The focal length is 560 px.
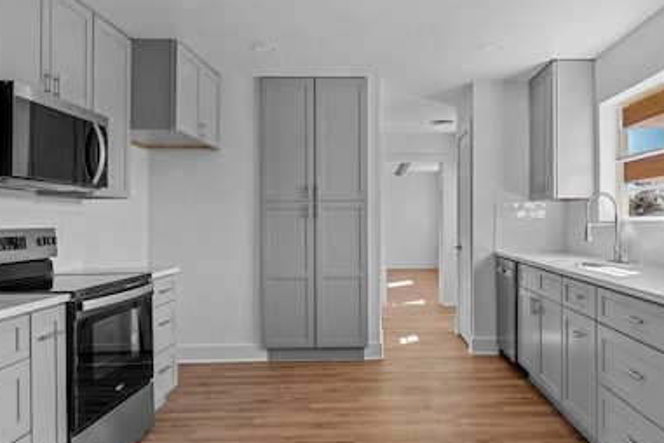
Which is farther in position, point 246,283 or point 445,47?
point 246,283

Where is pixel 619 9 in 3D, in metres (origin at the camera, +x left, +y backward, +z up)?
(-1.67, -3.04, 1.23)

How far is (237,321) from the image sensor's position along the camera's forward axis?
15.9 feet

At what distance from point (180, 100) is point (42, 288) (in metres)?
1.66

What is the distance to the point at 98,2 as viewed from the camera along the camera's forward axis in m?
3.26

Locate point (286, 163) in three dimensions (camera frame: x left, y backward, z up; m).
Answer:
(0.37, -4.79, 0.50)

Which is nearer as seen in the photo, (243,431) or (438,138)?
(243,431)

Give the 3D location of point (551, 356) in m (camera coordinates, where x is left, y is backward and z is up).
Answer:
(-1.38, -3.36, -0.85)

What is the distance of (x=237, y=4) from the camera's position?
3207 mm

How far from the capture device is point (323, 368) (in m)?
4.52

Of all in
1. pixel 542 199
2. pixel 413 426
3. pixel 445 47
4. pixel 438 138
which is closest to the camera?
pixel 413 426

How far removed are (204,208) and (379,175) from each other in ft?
4.97

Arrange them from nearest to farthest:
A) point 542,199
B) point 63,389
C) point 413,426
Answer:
1. point 63,389
2. point 413,426
3. point 542,199

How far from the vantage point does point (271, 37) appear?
3.76 meters

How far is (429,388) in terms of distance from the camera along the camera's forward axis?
393 cm

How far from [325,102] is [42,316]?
2.95m

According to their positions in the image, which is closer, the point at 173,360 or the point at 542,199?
the point at 173,360

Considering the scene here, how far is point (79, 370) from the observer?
259 centimetres

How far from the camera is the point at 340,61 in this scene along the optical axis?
429 centimetres

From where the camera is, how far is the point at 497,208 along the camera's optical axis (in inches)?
190

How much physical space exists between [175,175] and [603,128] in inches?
138

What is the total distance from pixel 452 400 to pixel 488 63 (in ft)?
8.27

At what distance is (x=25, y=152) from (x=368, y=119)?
2741 mm
